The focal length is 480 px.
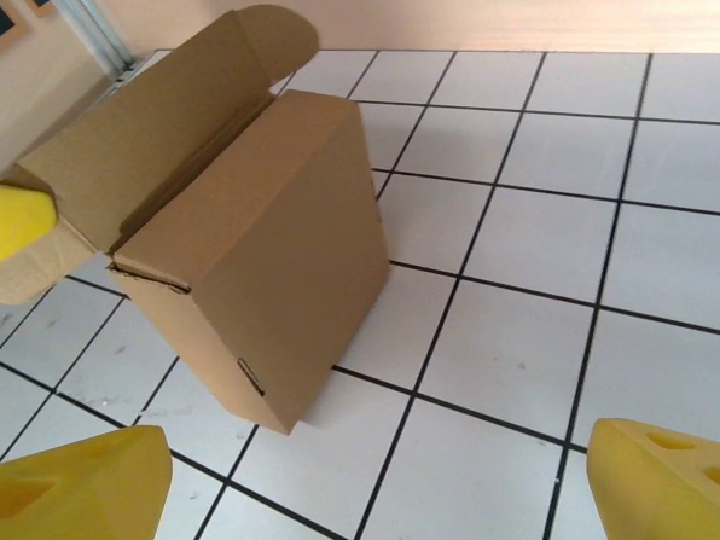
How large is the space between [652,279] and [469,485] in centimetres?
19.1

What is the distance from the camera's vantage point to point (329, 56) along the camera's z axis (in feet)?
2.021

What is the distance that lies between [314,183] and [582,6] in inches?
14.73

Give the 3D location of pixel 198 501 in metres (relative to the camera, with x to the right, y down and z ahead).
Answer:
(-0.109, 0.157, 0.322)

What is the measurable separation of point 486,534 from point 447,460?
4.6 centimetres

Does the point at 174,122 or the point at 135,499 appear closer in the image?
the point at 135,499

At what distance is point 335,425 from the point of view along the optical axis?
0.328 m

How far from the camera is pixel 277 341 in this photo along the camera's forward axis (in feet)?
0.869

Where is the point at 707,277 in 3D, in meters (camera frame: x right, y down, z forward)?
(0.237, 0.005, 0.320)

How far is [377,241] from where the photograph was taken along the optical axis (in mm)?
341

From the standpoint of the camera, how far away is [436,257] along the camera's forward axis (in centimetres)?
38.9

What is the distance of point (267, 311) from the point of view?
249 millimetres

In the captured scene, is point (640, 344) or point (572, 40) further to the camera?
point (572, 40)

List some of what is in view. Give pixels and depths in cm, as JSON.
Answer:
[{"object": "paper box", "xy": [263, 249], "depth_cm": 23.3}]

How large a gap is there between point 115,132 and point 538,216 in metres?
0.307

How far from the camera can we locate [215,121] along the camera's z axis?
261 millimetres

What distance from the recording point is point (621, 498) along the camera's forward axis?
0.080 metres

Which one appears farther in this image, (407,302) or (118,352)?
(118,352)
